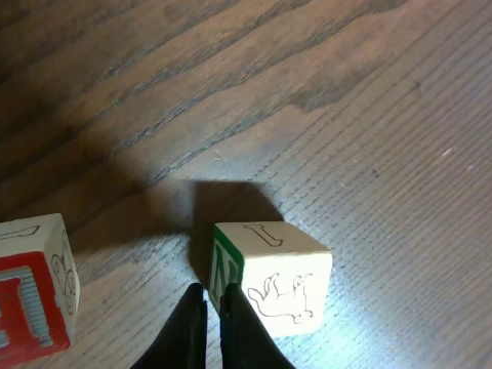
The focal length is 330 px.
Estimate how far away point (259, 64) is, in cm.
11.1
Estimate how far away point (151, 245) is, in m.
0.115
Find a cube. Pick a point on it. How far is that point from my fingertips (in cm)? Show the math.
Where the fingertips would meet: at (207, 302), depth ≈ 9.5 cm
Cube: at (271, 257), depth ≈ 9.6 cm
Ahead = object depth - fingertip depth = 9.6 - 9.5 = 0.1 cm
Right of the fingertips ≈ 1.8 cm
Down from the fingertips ≈ -1.3 cm
Straight-line distance = sqrt(ahead^2 + right^2 + down^2) = sqrt(0.1^2 + 1.8^2 + (-1.3)^2) = 2.2 cm
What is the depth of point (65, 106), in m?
0.097
